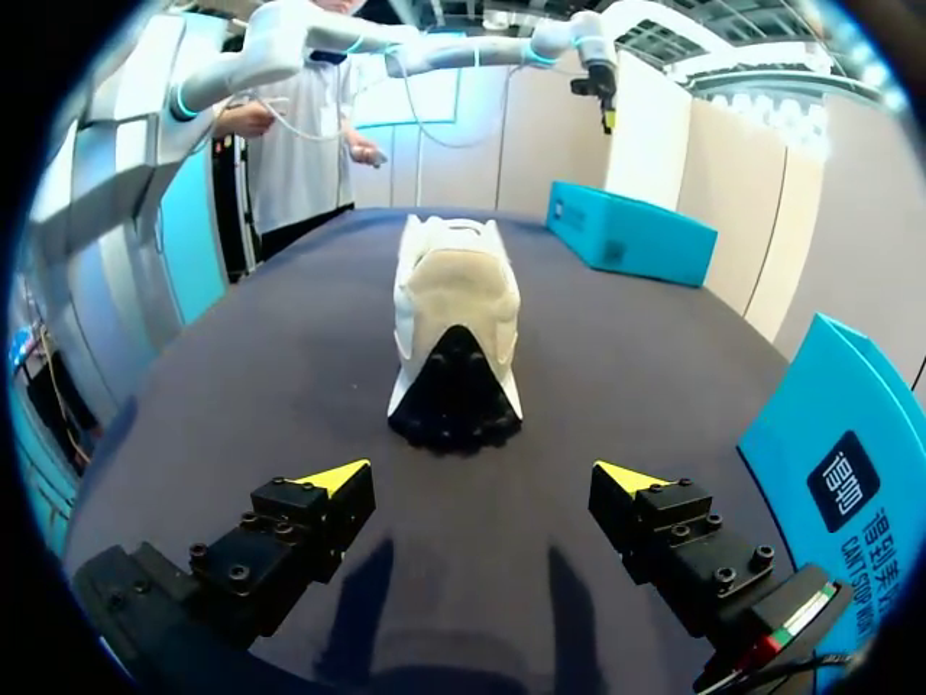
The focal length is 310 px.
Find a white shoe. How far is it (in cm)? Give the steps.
Location: (455, 398)
Endpoints: (395, 329), (516, 335)
Size in the image = √((516 - 395)² + (335 - 329)²) = 121 px
True size ≈ 7.1 cm
Depth = focal length · true size / size in the image = 310 · 7.1 / 121 = 18.2 cm
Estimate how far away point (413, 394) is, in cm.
17.9
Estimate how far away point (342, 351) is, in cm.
26.7
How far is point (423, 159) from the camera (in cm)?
164.8
